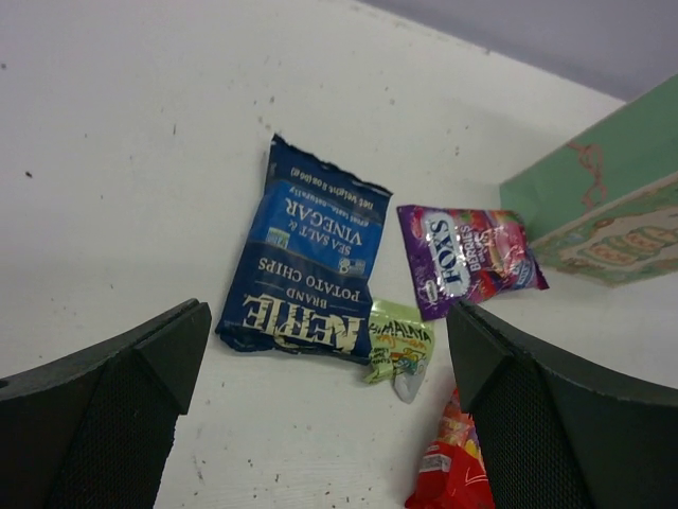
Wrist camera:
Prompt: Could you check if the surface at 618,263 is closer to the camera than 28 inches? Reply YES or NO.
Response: YES

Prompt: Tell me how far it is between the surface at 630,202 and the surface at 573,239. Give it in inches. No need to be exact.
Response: 3 inches

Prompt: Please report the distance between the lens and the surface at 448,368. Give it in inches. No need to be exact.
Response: 18 inches

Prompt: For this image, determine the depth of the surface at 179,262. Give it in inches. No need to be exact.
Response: 15 inches

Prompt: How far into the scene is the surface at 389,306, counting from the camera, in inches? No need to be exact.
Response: 17 inches

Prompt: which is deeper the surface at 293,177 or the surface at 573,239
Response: the surface at 573,239

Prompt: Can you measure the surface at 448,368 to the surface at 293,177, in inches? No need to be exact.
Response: 10 inches

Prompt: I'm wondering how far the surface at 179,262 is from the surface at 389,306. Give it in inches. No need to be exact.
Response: 8 inches

